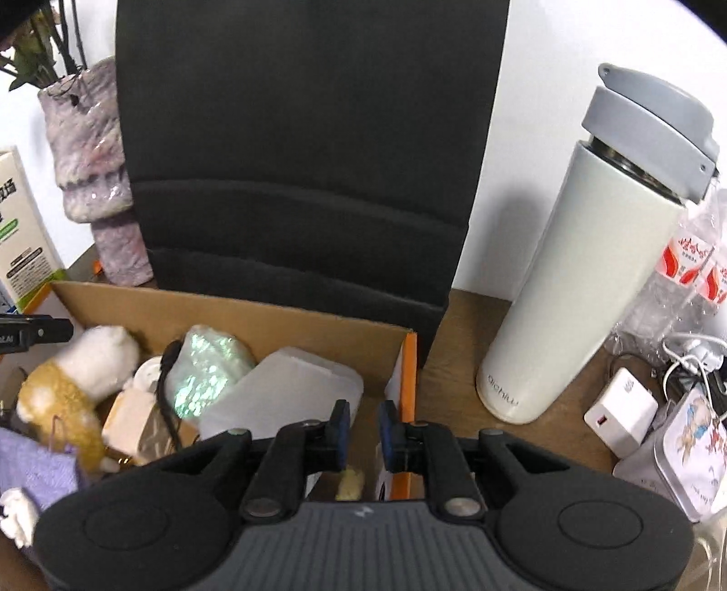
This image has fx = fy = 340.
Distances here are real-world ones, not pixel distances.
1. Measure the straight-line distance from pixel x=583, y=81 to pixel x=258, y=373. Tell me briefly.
The distance from pixel x=583, y=81 to pixel x=258, y=373 is 31.2 centimeters.
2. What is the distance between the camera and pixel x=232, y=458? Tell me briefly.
In camera coordinates, pixel x=232, y=458 has a depth of 7.2 centimeters.
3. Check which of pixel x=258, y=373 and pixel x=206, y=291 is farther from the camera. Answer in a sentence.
Between pixel x=206, y=291 and pixel x=258, y=373, the one that lies farther from the camera is pixel x=206, y=291.
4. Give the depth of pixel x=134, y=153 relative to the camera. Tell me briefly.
The depth of pixel x=134, y=153 is 18.5 centimeters.
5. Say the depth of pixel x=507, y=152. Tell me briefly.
Pixel x=507, y=152 lies at roughly 23.2 centimeters from the camera.
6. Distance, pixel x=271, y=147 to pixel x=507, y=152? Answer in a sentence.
The vector from pixel x=271, y=147 to pixel x=507, y=152 has a length of 18.5 centimeters.
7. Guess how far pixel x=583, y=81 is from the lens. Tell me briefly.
The depth of pixel x=583, y=81 is 16.4 centimeters.
